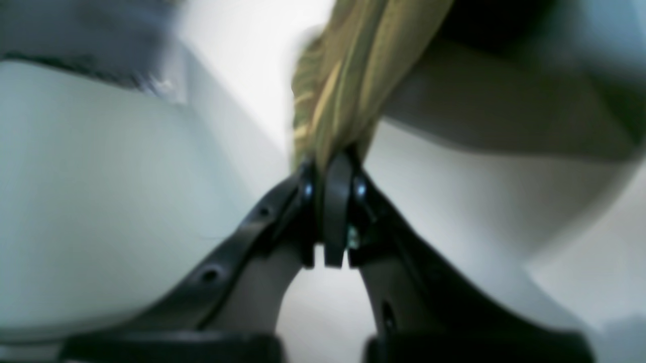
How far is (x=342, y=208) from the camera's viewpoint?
0.313ft

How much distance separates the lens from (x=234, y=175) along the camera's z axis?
569 mm

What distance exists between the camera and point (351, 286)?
0.330 metres

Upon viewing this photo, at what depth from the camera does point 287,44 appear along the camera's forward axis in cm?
46.2

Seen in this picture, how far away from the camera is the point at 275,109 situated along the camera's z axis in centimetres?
47.8

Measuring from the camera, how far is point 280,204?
8.8cm

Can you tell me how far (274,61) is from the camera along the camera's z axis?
1.602 ft

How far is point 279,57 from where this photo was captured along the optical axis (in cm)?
47.8

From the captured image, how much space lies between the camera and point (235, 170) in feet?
1.863
